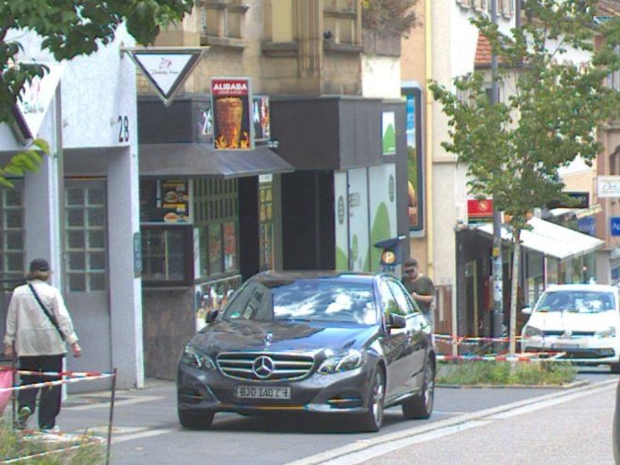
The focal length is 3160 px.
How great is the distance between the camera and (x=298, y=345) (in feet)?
92.7

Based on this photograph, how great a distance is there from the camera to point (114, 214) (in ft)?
122

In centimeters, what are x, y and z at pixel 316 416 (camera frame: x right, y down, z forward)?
(6, 164, 2833)

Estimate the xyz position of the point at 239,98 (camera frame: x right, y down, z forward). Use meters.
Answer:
(-0.91, -1.70, 40.67)

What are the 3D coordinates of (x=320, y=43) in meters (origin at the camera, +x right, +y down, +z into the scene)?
(0.15, -2.63, 44.38)

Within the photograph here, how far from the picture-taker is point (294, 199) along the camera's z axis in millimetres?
43612

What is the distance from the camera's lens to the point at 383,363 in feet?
93.0

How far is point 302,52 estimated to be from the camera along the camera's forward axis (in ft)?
145

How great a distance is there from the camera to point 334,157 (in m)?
44.2

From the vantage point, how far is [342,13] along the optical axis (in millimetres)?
44177

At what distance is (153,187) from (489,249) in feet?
83.0

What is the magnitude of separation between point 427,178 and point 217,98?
1484 cm

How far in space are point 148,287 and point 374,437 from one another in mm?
9138

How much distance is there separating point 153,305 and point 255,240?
4500 mm

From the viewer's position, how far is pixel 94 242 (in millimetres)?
34142

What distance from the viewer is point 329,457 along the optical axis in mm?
25493
